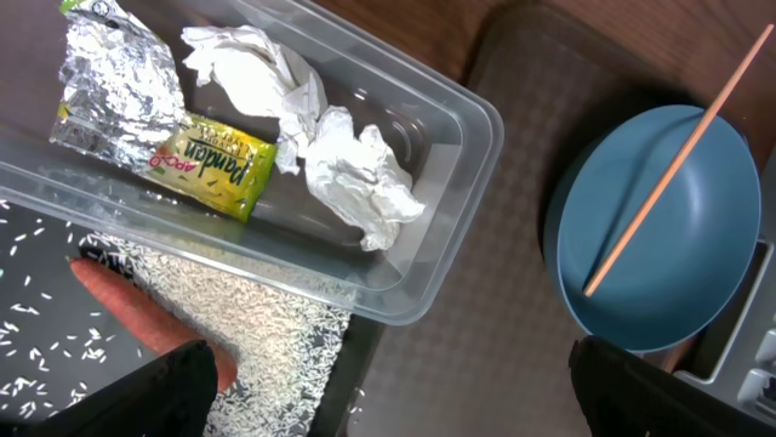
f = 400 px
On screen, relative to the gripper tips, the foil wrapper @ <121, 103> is higher.
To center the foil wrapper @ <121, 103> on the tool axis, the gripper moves 16.4 cm left and 3.1 cm up.
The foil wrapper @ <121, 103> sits 24.1 cm from the gripper's fingertips.
